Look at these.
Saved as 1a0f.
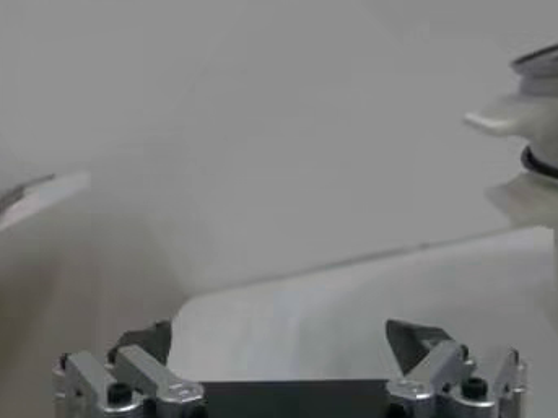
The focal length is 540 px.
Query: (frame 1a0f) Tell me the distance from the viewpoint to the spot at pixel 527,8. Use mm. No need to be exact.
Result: Looks like 616 millimeters.
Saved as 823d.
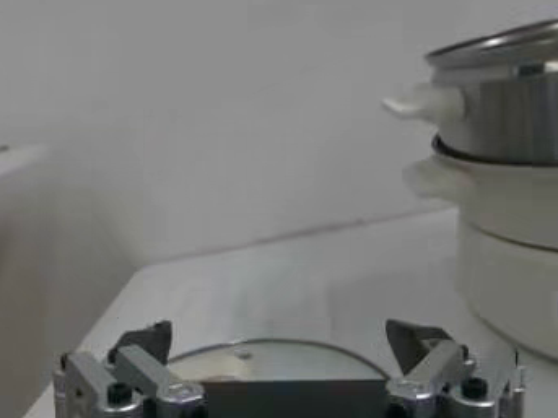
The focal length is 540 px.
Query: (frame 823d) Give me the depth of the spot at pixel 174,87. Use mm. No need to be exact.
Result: Roughly 707 millimeters.
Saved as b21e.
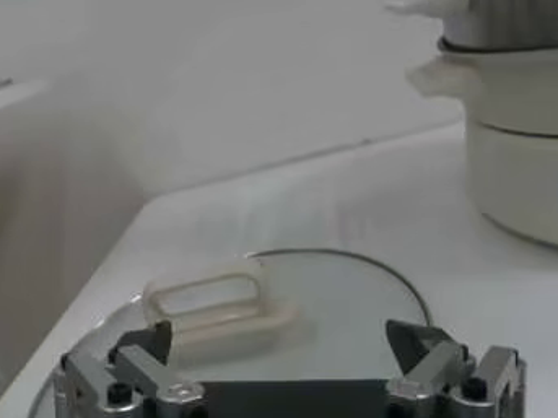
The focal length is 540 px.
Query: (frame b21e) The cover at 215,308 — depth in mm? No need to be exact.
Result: Roughly 381 millimeters.
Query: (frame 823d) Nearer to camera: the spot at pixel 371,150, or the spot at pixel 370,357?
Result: Looks like the spot at pixel 370,357.
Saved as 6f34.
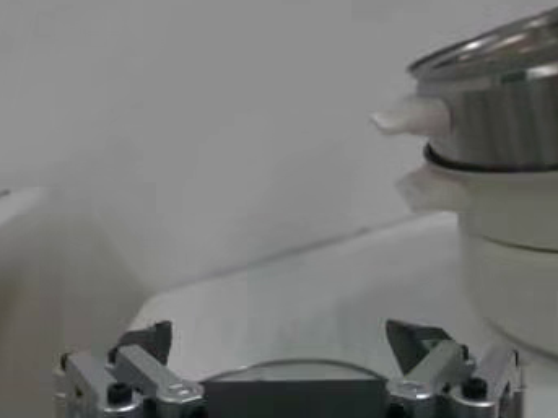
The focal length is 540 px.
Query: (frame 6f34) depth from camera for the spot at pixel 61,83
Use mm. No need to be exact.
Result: The depth is 706 millimeters.
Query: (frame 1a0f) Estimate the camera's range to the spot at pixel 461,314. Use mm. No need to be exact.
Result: That's 508 millimeters.
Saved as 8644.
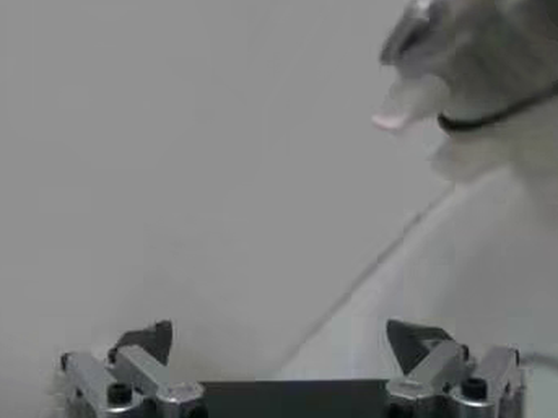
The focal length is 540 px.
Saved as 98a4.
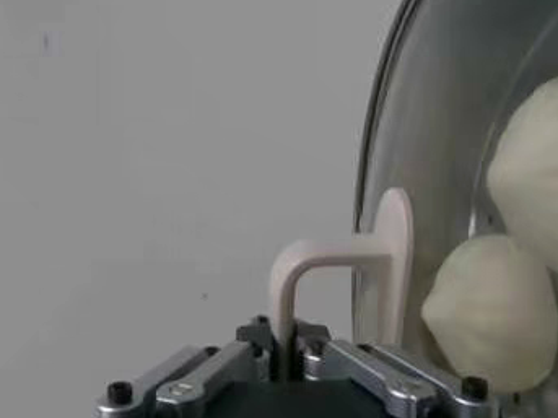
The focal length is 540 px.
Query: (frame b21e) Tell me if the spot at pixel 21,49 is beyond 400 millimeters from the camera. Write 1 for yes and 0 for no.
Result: 1
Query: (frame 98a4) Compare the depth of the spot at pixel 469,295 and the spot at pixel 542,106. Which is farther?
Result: the spot at pixel 469,295
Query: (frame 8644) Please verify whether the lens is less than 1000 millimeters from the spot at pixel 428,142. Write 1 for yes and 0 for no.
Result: 1
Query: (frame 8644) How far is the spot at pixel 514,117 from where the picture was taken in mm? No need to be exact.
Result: Maybe 334 millimeters.
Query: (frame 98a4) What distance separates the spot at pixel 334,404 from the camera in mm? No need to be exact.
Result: That's 164 millimeters.
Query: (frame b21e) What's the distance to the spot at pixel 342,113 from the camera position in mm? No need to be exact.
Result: I'd say 735 millimeters.
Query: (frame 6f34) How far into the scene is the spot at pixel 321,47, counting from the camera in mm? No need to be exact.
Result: Close to 687 millimeters.
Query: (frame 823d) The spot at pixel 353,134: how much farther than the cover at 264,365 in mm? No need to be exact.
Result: The spot at pixel 353,134 sits 268 millimeters further back.
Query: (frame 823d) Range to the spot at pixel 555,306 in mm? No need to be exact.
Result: 354 millimeters, roughly.
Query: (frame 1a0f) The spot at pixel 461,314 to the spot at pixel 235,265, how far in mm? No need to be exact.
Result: It comes to 322 millimeters.
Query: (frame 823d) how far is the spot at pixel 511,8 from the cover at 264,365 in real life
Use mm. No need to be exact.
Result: Estimated: 525 millimeters.
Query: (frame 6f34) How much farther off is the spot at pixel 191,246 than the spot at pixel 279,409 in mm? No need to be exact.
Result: The spot at pixel 191,246 is 602 millimeters farther back.
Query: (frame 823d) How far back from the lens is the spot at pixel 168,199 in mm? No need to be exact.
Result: About 751 millimeters.
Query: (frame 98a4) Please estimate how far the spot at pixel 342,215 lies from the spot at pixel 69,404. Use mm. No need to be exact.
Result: approx 316 millimeters
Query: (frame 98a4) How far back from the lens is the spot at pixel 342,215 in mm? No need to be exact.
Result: Its depth is about 493 millimeters.
